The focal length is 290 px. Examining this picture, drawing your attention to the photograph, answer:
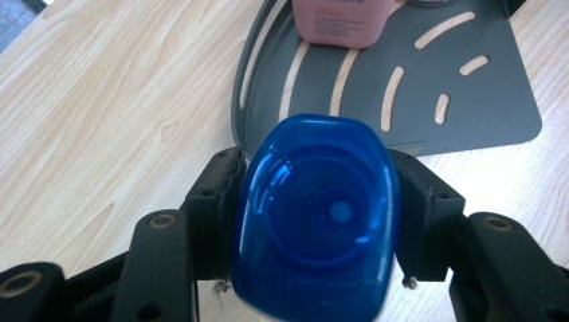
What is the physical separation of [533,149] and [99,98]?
13.92 inches

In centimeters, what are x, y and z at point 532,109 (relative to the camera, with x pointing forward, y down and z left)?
(21.5, -3.9, -18.5)

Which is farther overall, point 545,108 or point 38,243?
point 38,243

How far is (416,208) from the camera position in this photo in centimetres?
8.1

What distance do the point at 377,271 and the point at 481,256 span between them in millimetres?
23

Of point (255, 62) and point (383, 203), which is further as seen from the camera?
point (255, 62)

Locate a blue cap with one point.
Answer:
(316, 215)

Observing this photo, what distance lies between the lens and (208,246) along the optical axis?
3.10 inches

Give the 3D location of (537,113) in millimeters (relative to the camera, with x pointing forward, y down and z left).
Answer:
(214, -36, -188)

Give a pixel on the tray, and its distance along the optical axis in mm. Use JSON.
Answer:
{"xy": [470, 101], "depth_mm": 222}

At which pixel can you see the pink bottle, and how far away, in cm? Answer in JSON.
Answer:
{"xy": [342, 20], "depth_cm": 20.3}

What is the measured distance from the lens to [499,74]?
22.3 cm

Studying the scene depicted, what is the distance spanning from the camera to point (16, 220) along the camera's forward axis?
24.4cm

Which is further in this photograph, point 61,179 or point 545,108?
point 61,179

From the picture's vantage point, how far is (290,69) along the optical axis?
244 mm

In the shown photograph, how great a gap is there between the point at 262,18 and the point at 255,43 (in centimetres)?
2.7

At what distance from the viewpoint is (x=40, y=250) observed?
0.236 metres

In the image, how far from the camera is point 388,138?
223mm

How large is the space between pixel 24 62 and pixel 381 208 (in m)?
0.356

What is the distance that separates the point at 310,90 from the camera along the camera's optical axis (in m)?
0.238
